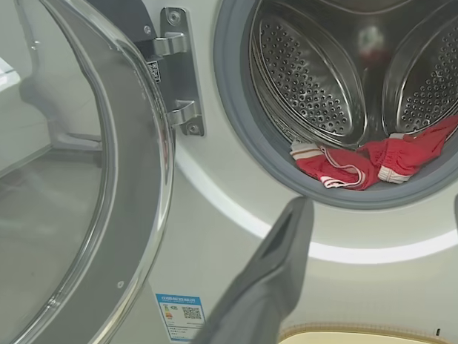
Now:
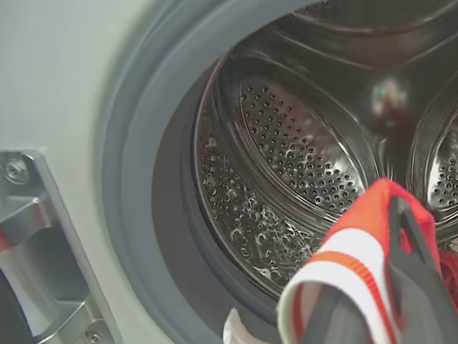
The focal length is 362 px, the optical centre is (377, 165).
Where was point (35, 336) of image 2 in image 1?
[170, 114]
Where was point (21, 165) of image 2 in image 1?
[178, 15]
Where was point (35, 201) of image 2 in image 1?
[181, 35]
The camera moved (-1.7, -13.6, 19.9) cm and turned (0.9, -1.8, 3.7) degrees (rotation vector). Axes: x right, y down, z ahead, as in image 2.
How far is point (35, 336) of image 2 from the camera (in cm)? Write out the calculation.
Match in image 1: (170, 114)
Lens distortion: too large to triangulate
Depth ~ 20.1 cm
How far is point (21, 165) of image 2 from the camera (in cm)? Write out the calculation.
Match in image 1: (178, 15)
Lens distortion: too large to triangulate
Depth ~ 17.9 cm
